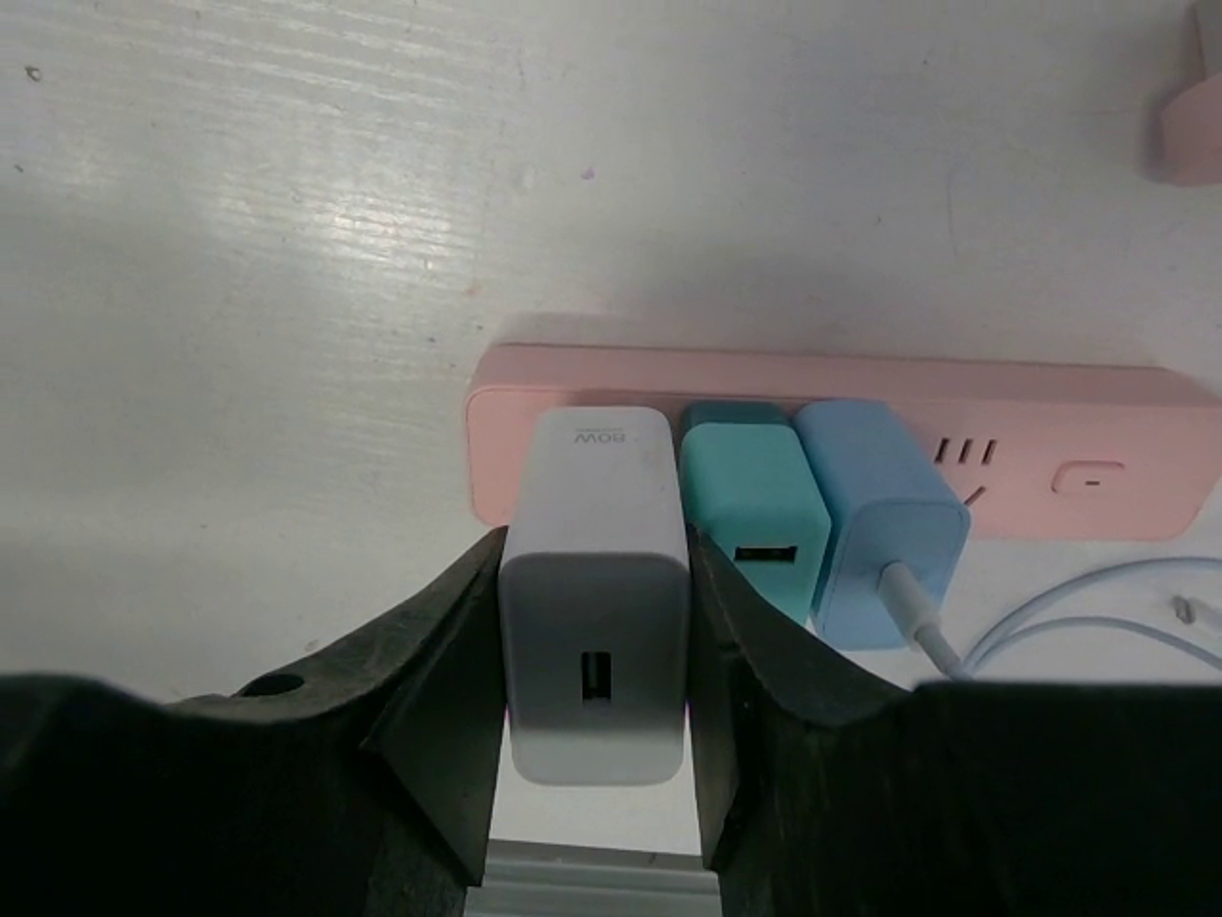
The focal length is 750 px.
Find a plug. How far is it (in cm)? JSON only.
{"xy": [755, 503], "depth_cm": 15.3}
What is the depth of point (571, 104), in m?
0.169
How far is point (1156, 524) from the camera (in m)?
0.207
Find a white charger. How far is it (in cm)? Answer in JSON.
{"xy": [592, 631], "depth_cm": 12.2}
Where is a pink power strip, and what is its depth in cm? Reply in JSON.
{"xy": [1070, 444], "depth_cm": 19.3}
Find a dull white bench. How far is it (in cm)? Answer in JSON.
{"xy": [287, 209], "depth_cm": 17.9}
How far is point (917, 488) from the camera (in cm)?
15.7
